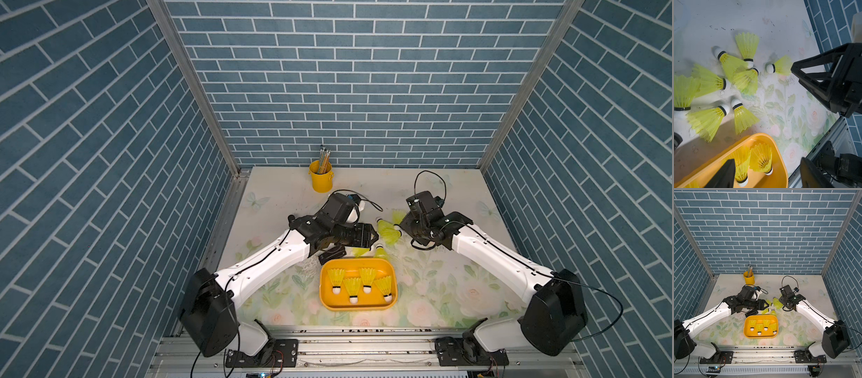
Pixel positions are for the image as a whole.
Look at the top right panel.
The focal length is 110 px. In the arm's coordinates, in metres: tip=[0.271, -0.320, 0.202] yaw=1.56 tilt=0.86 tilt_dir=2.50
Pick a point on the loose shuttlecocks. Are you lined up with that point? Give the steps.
Loose shuttlecocks: pixel (734, 65)
Spot straight below the gripper: (722, 137)
Error right in the image ≈ 0.007 m
Error up in the image ≈ 0.157 m
Image right, in the arm's axes = (cos(yaw), sin(yaw)) = (cos(1.56), sin(1.56)) = (0.011, 1.000)
Image up, in the arm's axes = (-sin(yaw), cos(yaw)) = (-1.000, 0.011)
Move = error right · image right + error up · image up = 0.007 · (0.011, 1.000) + 0.157 · (-1.000, 0.011) = (-0.157, 0.009) m
Goal = tip + move = (0.271, -0.320) + (-0.157, 0.009) = (0.114, -0.311) m
Length of the move = √((-0.157)² + 0.009²) = 0.157 m
Lined up (within 0.02 m)? 0.157 ≥ 0.02, so no
